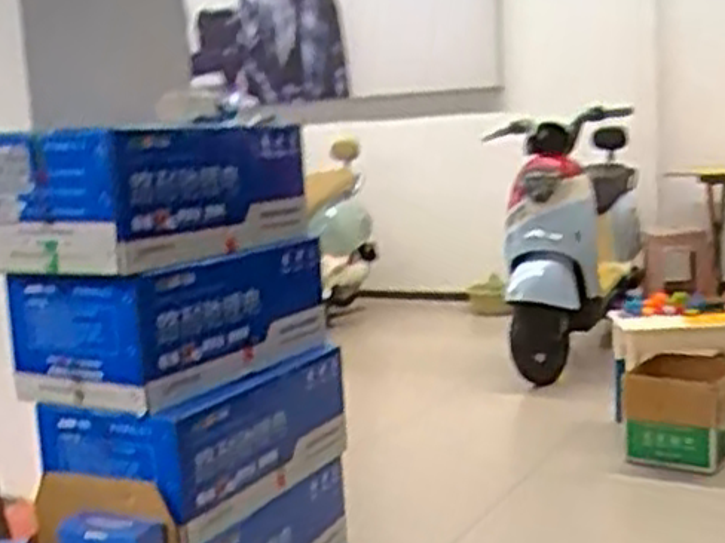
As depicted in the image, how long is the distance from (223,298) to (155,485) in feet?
1.031

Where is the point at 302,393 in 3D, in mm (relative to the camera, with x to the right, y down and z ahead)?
(-104, 212, 1725)

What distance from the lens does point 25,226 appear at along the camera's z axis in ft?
4.749

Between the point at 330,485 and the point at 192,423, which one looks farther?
the point at 330,485

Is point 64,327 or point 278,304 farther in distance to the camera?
point 278,304

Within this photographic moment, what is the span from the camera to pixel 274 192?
166.2cm

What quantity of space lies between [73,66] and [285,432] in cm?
76.4

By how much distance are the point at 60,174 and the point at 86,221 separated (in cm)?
7.5

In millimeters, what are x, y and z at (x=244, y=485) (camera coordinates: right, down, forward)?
(-185, 337, 1564)

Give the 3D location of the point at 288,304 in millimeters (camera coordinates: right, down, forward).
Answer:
(-125, 57, 1698)

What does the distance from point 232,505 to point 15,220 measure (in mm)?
524

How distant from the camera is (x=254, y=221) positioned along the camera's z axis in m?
1.615

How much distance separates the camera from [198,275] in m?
1.527

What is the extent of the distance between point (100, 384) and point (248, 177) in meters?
0.409

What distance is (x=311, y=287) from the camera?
1765 mm

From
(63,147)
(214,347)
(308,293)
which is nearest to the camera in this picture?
(63,147)

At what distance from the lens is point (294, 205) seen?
1710 mm

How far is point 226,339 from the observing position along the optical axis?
158.0 cm

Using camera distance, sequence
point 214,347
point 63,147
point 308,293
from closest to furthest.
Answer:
point 63,147, point 214,347, point 308,293

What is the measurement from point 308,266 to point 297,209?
11.1cm

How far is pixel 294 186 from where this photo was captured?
5.577 ft

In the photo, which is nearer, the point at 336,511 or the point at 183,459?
the point at 183,459

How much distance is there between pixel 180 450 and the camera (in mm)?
1446
